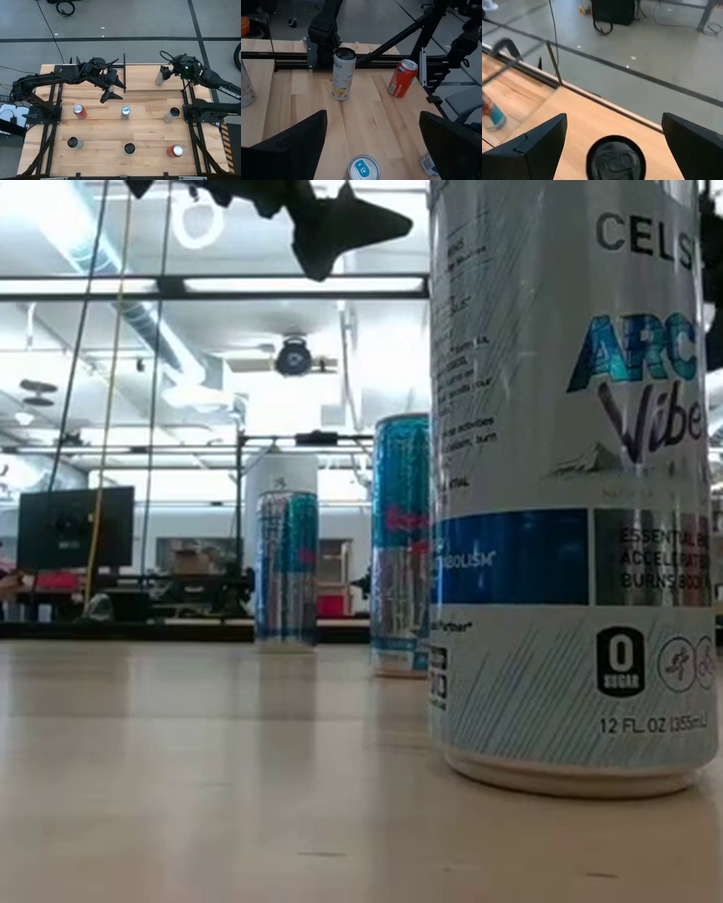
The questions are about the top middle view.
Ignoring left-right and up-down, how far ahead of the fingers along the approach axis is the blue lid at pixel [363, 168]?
9.6 centimetres.

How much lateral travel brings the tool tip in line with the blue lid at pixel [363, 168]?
1.0 centimetres left.

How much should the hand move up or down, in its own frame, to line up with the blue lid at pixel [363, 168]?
14.0 centimetres down.

